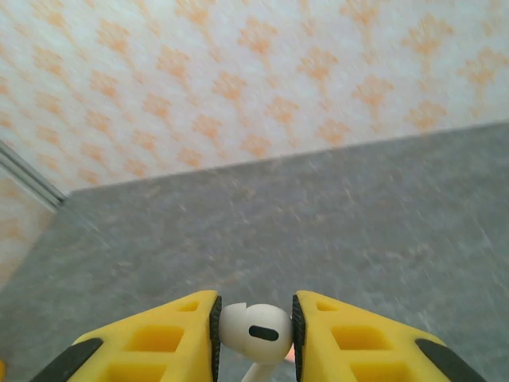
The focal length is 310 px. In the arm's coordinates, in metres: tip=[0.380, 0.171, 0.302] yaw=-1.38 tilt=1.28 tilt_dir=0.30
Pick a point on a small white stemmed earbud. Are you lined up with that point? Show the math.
Small white stemmed earbud: pixel (257, 330)
Going straight down, the gripper lands at: (258, 305)
Error right in the image ≈ 0.001 m
Error up in the image ≈ -0.009 m
Image right, in the arm's axes = (cos(yaw), sin(yaw)) = (cos(-1.38), sin(-1.38)) = (0.190, -0.982)
Image up, in the arm's axes = (-sin(yaw), cos(yaw)) = (0.982, 0.190)
Move = error right × image right + error up × image up = 0.001 × (0.190, -0.982) + (-0.009) × (0.982, 0.190) = (-0.009, -0.003) m
Target = tip + move = (0.380, 0.171) + (-0.009, -0.003) = (0.371, 0.168) m
Length of the move = √((-0.009)² + (-0.003)²) = 0.009 m
Lined up (within 0.02 m)? 0.009 < 0.02, so yes
